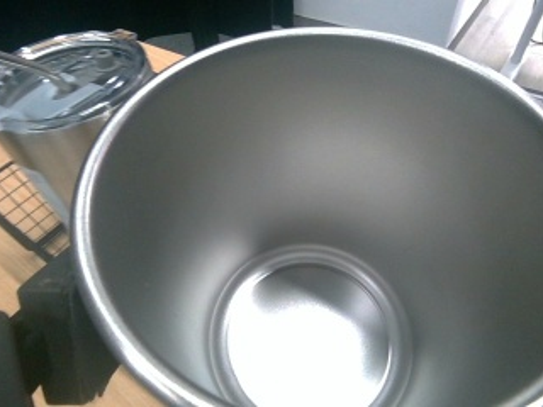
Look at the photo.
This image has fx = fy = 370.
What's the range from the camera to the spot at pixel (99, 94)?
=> approximately 188 millimeters
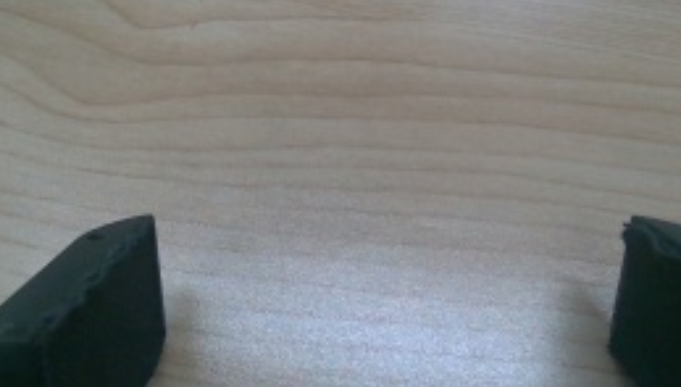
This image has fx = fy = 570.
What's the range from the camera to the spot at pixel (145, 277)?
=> approximately 83 millimeters
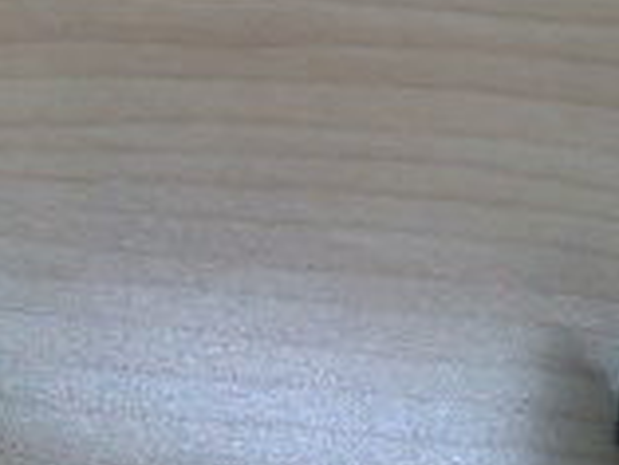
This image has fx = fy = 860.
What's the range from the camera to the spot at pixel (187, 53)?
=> approximately 129 millimeters
